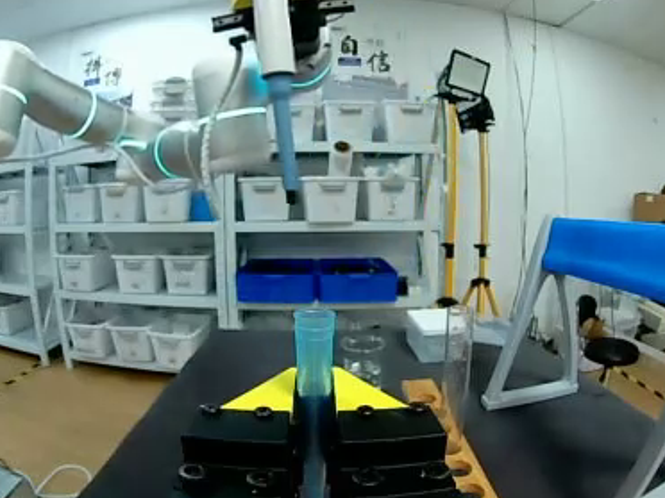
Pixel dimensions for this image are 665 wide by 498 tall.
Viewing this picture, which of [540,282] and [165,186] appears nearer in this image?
[540,282]

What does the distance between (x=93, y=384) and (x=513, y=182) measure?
312.1 cm

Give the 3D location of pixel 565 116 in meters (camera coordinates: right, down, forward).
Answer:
(1.899, -1.044, 2.493)

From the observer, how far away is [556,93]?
2472 millimetres

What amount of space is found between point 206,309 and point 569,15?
355.0 centimetres

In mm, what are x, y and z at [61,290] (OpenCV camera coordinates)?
(-1704, 277, 1931)

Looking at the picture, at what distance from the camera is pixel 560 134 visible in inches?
98.58

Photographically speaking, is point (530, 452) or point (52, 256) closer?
point (530, 452)

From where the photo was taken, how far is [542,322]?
261.2 cm

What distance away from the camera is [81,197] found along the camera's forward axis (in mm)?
1912

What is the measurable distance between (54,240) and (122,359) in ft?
2.86

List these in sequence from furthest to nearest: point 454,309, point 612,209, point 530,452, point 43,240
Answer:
point 612,209
point 43,240
point 530,452
point 454,309

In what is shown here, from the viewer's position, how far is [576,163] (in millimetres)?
2531

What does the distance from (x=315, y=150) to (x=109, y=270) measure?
1.54 m

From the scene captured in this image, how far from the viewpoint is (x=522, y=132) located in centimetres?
246.9

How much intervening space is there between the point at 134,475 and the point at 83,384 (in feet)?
6.79

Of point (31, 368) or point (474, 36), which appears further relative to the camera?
point (474, 36)

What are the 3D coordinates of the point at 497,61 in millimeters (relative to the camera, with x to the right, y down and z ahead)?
(1270, -1405, 2411)

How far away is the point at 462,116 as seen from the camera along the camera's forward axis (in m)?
2.13

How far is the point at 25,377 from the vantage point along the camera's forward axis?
1733 mm

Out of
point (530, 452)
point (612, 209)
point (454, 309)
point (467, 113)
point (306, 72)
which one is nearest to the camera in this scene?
point (454, 309)

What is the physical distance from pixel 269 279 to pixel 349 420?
1.86 metres

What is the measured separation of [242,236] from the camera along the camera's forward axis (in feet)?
7.55
